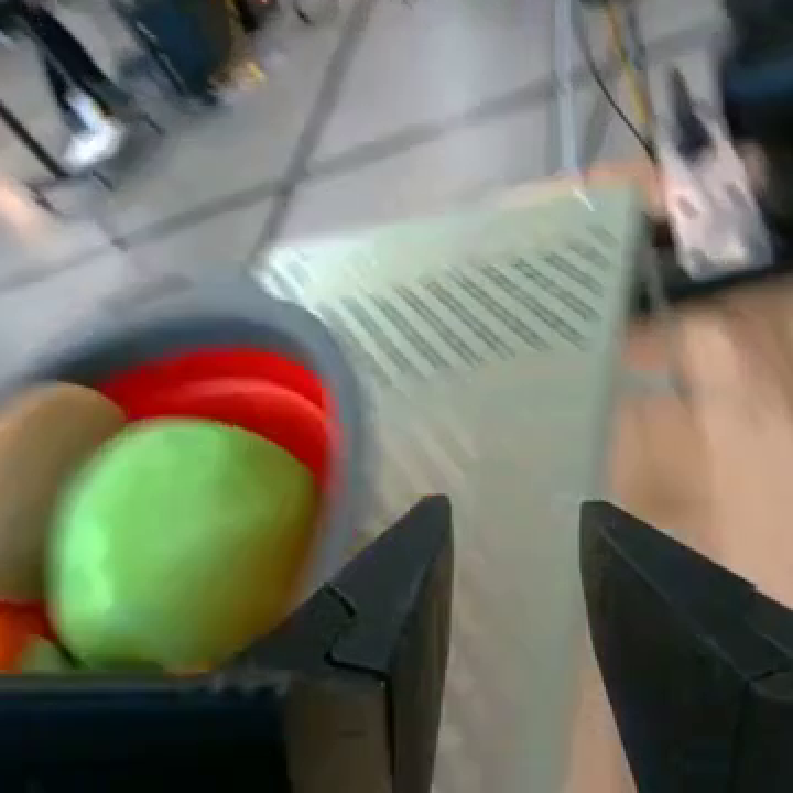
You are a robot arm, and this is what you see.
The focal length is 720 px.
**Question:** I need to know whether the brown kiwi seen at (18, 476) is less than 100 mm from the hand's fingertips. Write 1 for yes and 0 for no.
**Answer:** 0

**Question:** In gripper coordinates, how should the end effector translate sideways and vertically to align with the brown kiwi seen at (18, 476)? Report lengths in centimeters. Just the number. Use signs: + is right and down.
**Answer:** (-14.1, 3.9)

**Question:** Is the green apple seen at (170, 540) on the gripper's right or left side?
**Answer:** left

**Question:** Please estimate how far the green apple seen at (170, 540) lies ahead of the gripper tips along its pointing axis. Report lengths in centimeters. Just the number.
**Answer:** 5.8

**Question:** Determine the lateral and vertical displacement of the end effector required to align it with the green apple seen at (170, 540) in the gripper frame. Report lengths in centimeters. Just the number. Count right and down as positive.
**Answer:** (-8.0, 3.7)

